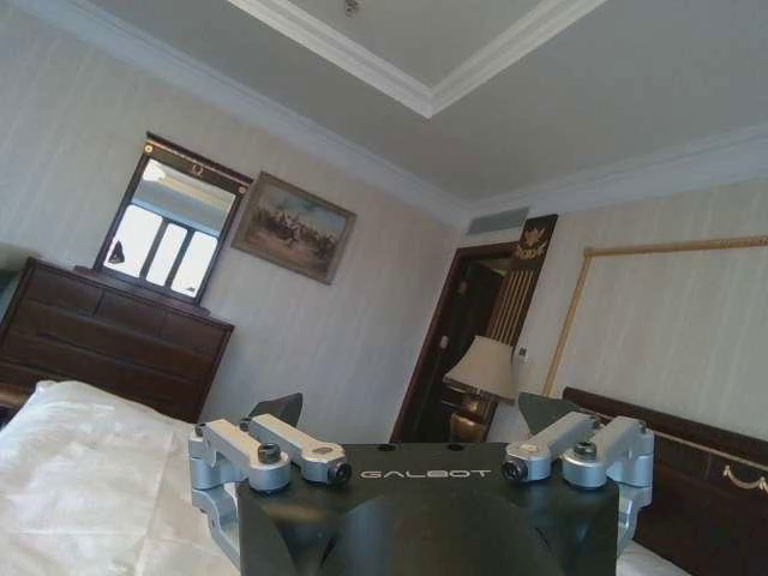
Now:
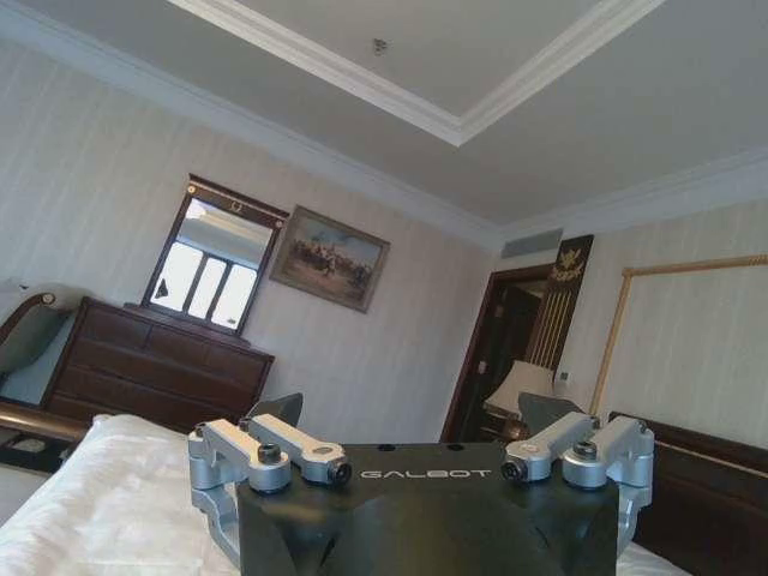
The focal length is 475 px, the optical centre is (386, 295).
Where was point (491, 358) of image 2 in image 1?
[453, 333]
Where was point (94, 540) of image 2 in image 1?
[28, 509]
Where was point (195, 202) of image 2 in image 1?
[152, 162]
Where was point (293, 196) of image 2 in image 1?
[257, 161]
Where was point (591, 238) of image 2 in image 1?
[555, 217]
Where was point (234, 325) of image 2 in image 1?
[193, 293]
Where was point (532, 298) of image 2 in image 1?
[494, 275]
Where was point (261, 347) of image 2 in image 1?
[221, 316]
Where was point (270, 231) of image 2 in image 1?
[233, 196]
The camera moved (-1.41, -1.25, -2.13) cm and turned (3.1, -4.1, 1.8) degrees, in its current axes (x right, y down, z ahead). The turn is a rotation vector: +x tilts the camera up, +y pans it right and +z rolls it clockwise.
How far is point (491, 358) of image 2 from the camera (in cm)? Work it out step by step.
Same point in image 1: (453, 333)
Lens distortion: small
With the camera's turn undone = (453, 333) rotated by (-3.1, 4.1, -1.8) degrees = (490, 357)
Parallax in x = 490 - 491 = -1 px, too small to triangulate
Estimated depth: about 388.5 cm
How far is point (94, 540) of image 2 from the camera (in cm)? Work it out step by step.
Same point in image 1: (28, 509)
Lens distortion: small
With the camera's turn undone = (28, 509) rotated by (-3.1, 4.1, -1.8) degrees = (77, 540)
Parallax in x = 77 - 94 = -17 px
Pixels from centre = 77 - 386 = -309 px
Depth = (focal length * move right - pixels from centre * move ahead) / parallax = (475 * (-1.41) - (-309) * (-2.13)) / (-17) = (-669.75 - 658.17) / (-17) = -1327.92 / (-17) = 78.1 cm
